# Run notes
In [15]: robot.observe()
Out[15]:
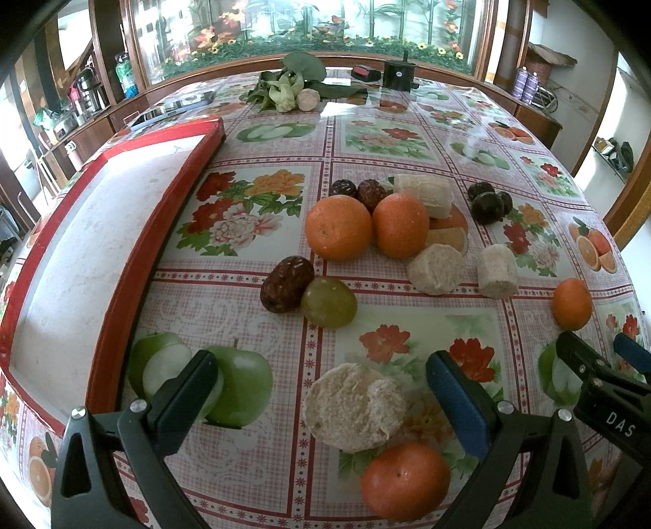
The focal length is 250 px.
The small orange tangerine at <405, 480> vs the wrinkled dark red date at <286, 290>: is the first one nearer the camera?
yes
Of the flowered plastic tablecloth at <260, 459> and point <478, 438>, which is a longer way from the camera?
the flowered plastic tablecloth at <260, 459>
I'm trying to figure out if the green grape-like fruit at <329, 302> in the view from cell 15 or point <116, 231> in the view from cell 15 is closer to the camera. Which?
the green grape-like fruit at <329, 302> in the view from cell 15
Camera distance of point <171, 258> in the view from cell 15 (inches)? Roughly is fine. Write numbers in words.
six inches
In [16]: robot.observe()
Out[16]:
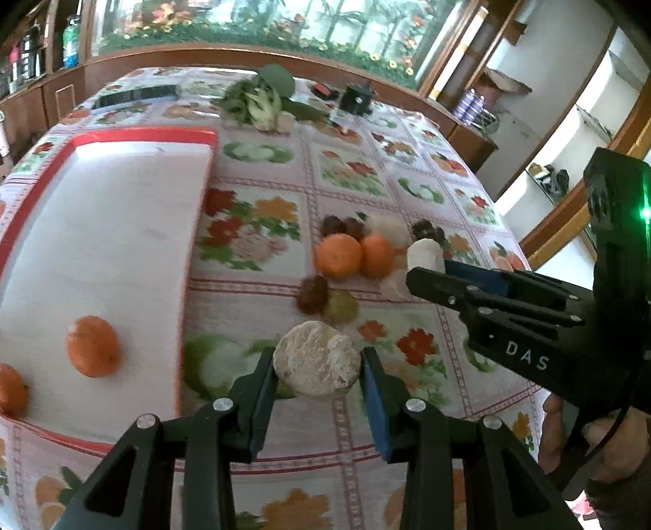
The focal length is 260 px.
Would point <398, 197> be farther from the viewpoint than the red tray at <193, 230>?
yes
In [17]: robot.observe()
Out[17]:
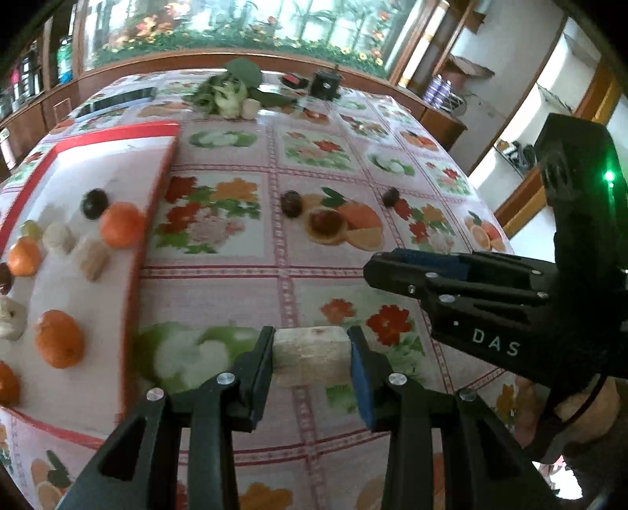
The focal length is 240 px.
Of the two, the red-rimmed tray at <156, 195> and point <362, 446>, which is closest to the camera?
point <362, 446>
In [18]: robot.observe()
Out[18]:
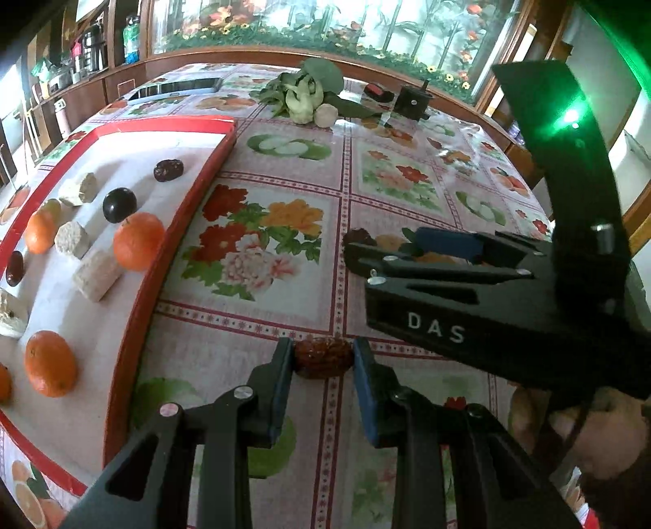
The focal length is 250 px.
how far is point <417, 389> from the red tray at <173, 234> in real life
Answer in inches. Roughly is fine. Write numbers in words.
six inches
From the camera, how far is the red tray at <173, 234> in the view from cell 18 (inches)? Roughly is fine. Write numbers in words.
five inches
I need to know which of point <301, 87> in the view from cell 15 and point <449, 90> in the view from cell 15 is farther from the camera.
point <449, 90> in the view from cell 15
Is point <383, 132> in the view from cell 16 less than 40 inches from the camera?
yes
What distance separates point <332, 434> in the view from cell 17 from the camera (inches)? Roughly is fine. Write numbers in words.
five inches
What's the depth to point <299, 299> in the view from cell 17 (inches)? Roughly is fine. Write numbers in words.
seven inches
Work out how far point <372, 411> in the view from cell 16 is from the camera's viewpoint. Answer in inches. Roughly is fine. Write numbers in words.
three inches
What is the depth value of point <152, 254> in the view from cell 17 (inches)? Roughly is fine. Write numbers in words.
six inches
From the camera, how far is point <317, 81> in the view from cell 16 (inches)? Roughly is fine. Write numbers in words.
forty-one inches
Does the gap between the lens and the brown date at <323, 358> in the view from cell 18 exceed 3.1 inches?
yes
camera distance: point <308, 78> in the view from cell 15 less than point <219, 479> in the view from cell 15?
no
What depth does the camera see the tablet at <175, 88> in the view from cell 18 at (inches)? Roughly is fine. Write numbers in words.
eleven inches
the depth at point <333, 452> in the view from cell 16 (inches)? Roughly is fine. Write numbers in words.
five inches
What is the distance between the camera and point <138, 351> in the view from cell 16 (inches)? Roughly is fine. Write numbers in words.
five inches
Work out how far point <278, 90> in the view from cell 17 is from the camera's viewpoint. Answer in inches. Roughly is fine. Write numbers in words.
sixteen inches
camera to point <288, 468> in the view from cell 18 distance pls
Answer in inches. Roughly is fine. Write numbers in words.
four inches
